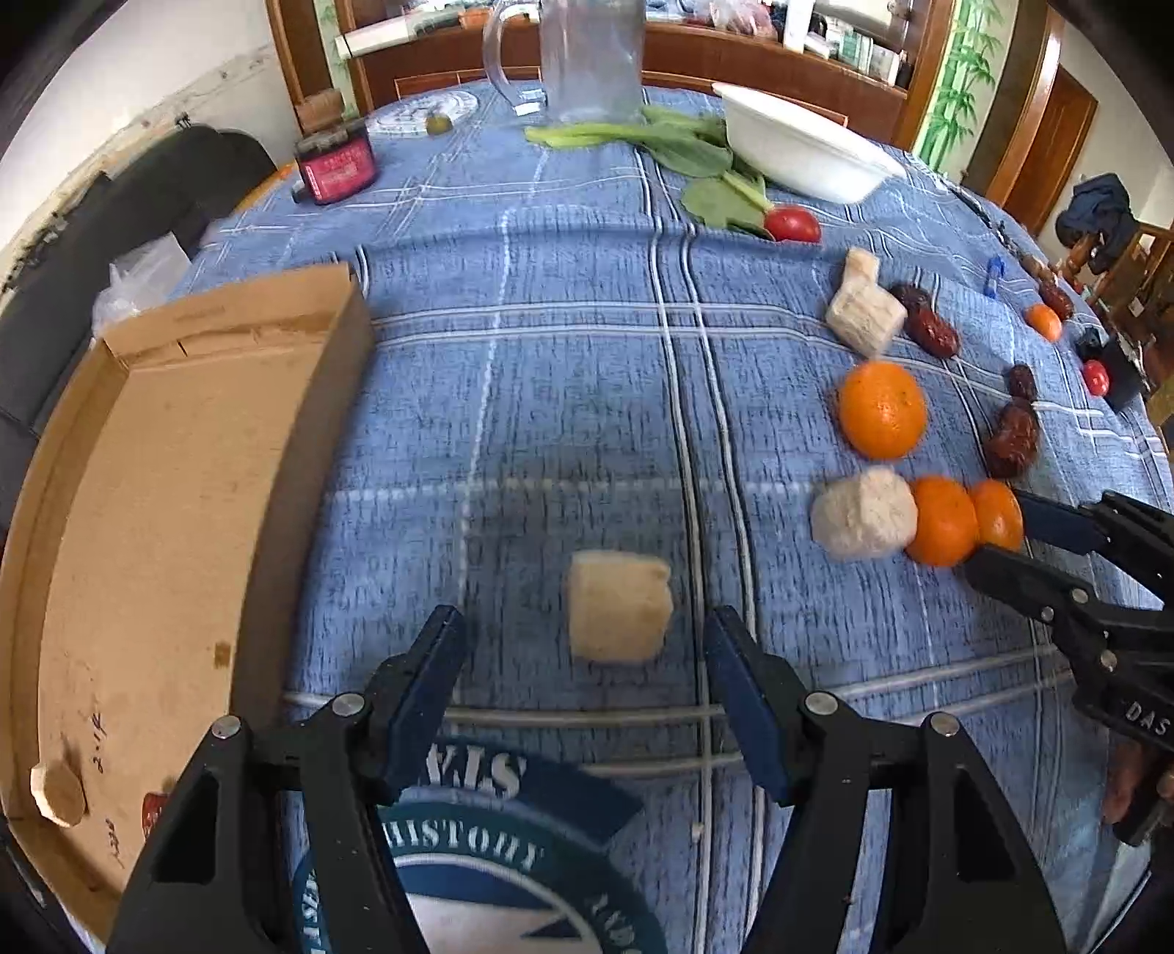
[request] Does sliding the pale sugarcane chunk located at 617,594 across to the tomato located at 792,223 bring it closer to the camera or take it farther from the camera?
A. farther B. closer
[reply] A
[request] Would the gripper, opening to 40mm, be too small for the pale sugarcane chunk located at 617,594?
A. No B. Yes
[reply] A
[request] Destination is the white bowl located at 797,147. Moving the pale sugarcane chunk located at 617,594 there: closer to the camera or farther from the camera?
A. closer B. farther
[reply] B
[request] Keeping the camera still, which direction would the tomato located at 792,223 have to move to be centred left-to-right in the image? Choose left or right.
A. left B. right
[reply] A
